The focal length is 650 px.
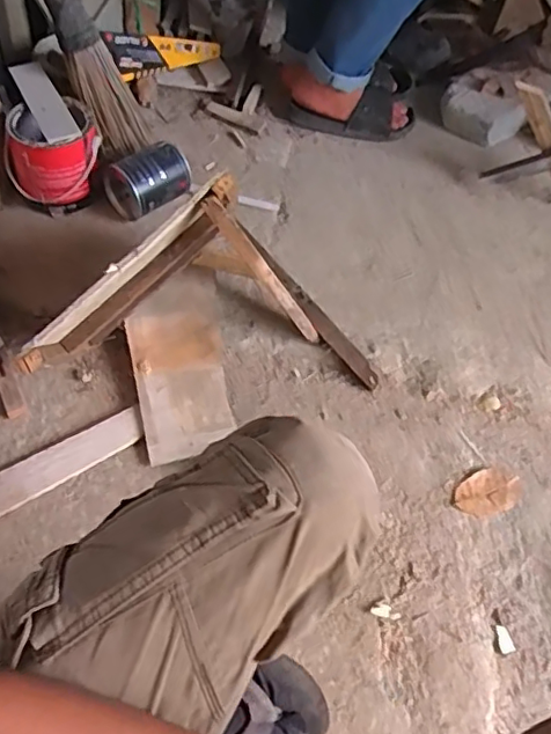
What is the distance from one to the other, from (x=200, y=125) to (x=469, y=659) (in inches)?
43.42

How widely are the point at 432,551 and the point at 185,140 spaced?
940mm

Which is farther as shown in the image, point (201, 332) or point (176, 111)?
point (176, 111)

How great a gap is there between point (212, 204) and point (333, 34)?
2.383ft

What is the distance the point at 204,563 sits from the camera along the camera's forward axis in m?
0.423

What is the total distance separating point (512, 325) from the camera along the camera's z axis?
1.148 meters

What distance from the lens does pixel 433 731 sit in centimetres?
81.4

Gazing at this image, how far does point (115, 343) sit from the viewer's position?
104.3 centimetres

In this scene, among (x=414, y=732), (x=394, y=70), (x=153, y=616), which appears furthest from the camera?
(x=394, y=70)

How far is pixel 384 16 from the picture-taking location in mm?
1243

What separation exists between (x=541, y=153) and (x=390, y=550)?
2.688 ft

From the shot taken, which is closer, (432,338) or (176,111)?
(432,338)

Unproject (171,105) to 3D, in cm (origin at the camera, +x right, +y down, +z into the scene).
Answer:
(-23.4, -58.4, 140.5)

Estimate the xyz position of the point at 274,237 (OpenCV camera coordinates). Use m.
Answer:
(-0.005, -0.241, 1.198)

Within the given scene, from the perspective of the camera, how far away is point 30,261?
110.0cm

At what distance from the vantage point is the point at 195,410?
0.998m

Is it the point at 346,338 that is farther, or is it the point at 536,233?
the point at 536,233

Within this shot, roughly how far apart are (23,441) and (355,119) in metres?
0.950

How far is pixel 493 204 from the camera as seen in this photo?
4.335ft

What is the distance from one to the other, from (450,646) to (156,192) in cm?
85.1

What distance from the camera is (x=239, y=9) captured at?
1.677 meters

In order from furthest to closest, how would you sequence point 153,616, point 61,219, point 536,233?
1. point 536,233
2. point 61,219
3. point 153,616

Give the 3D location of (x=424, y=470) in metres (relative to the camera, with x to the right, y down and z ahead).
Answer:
(0.218, 0.153, 1.014)
